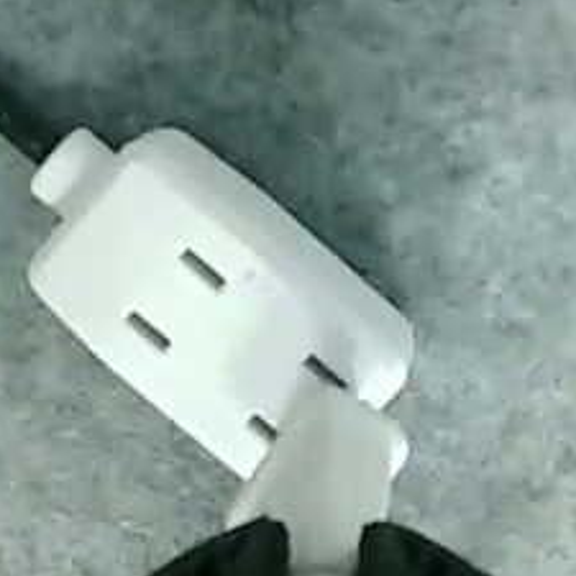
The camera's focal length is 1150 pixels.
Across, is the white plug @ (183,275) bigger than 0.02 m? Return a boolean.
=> True
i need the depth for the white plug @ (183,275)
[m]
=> 0.154 m.
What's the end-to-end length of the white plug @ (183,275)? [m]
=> 0.048 m.
